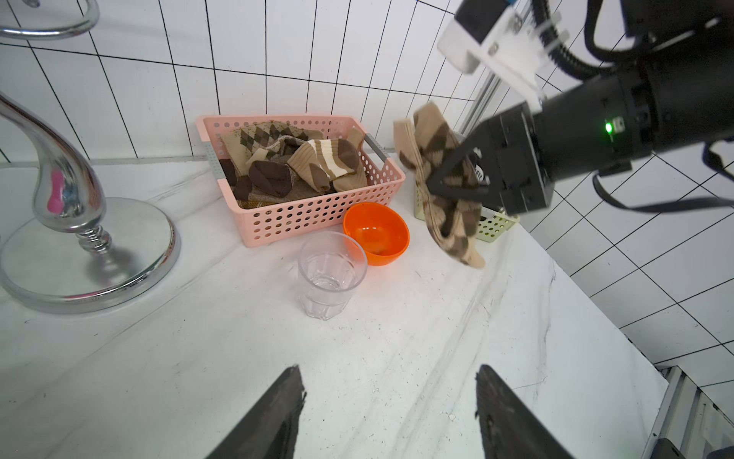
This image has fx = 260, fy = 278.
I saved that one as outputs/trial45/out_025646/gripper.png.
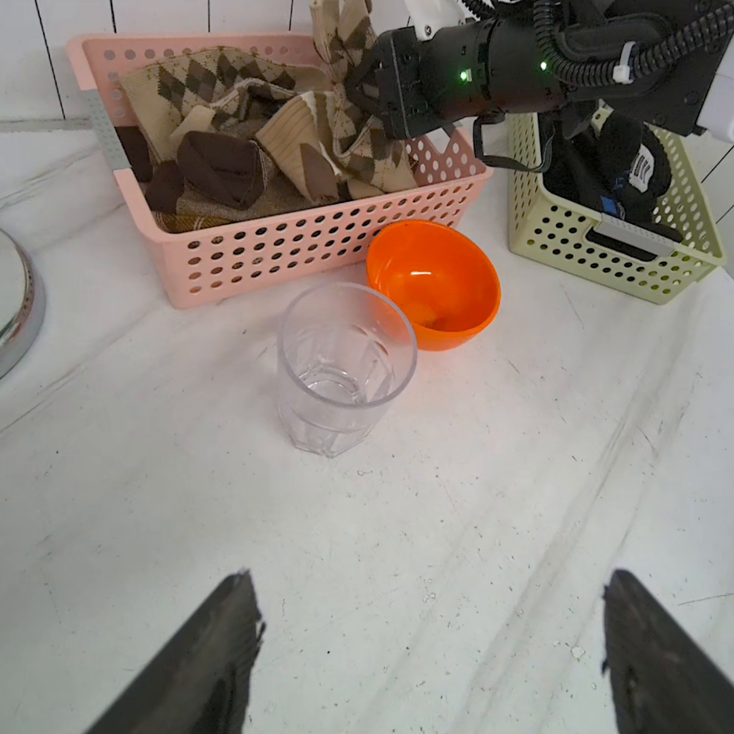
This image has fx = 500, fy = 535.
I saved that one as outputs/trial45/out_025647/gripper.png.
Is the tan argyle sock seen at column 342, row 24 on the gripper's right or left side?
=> Left
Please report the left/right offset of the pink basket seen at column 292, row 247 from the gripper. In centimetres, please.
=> 9.0cm to the left
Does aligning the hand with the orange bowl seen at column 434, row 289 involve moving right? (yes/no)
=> Yes
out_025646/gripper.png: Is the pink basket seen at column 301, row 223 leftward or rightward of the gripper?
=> Left
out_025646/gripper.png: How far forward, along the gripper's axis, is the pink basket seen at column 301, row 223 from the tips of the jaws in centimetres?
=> 30.5cm
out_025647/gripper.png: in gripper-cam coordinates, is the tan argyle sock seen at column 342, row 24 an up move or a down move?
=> Up
